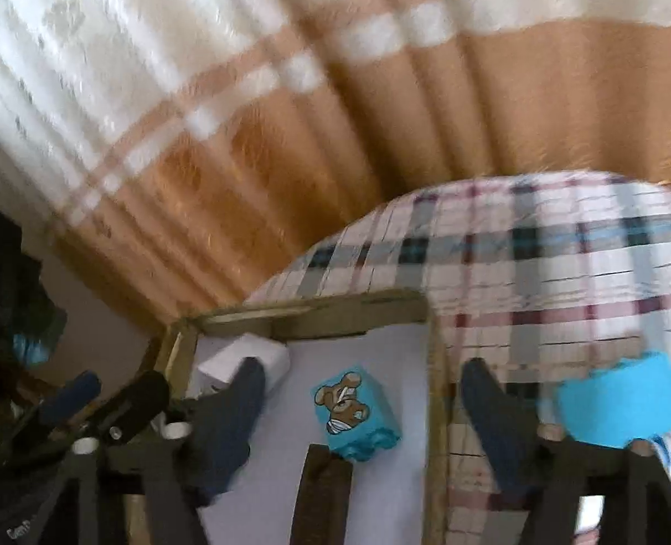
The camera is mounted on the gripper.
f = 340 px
Operator: What's the depth to the spot at pixel <422, 85> in cm?
Robot: 26 cm
Operator: Depth check: which is nearer the camera, the spot at pixel <195, 32> or the spot at pixel <628, 356>?
Robot: the spot at pixel <628, 356>
Operator: What's the distance from my viewpoint to the spot at pixel <418, 368> in cm?
Robot: 18 cm
Operator: depth from camera for the spot at pixel <180, 238>
[cm]
Robot: 63 cm
Operator: I'm wondering how far the spot at pixel <628, 356> is from the spot at pixel <357, 446>. [cm]
Robot: 16 cm
